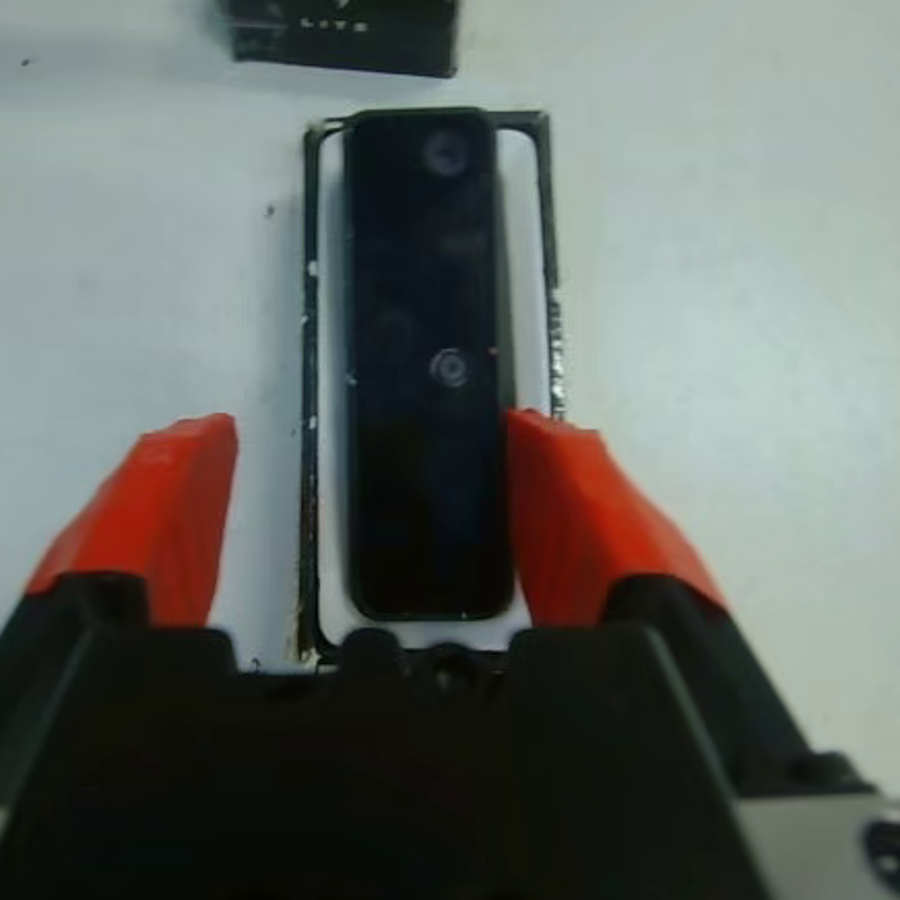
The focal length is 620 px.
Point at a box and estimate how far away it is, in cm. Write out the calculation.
Location: (368, 11)
Edge pixels: (223, 14), (459, 14)
Size in pixels = 459 - 223 = 236 px
Physical size: about 5.2 cm
Depth = focal length * physical size / size in pixels = 620 * 5.2 / 236 = 13.7 cm
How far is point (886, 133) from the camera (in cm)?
13.8
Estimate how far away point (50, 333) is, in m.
0.143
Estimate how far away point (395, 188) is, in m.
0.122
